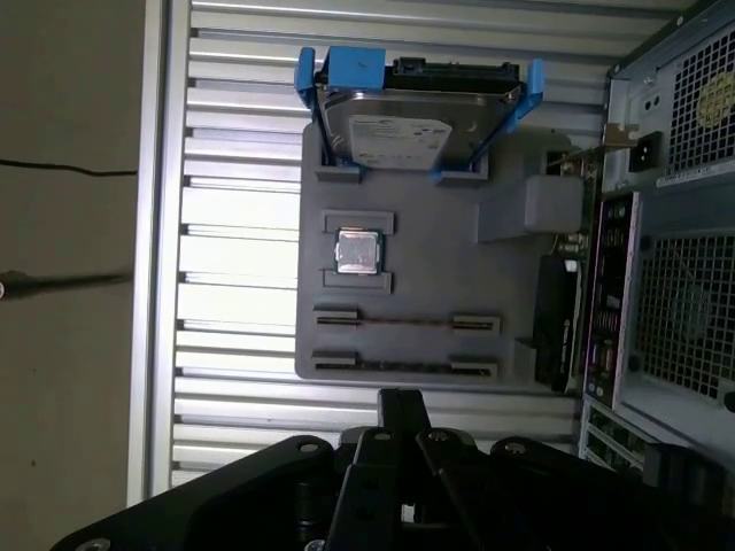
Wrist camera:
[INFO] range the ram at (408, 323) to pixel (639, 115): 23.7 cm.
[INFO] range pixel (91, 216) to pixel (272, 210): 100.6 cm.
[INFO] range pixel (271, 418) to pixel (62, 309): 104.7 cm.
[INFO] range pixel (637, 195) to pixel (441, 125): 16.2 cm.
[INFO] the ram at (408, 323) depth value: 36.3 cm.
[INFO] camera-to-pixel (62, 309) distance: 115.2 cm.
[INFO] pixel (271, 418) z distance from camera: 37.8 cm.
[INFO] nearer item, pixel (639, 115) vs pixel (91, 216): Pixel (639, 115).
